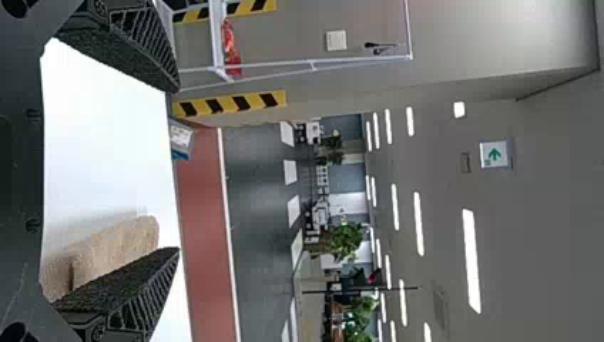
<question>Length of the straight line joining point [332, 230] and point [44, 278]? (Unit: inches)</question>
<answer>344.1 in.</answer>
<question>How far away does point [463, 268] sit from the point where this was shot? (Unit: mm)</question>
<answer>4138 mm.</answer>
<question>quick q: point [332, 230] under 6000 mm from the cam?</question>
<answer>Nope.</answer>
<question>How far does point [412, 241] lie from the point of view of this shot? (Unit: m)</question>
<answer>6.739 m.</answer>
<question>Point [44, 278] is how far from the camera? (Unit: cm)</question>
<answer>27.5 cm.</answer>
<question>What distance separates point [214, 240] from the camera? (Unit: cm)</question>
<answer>274.2 cm.</answer>
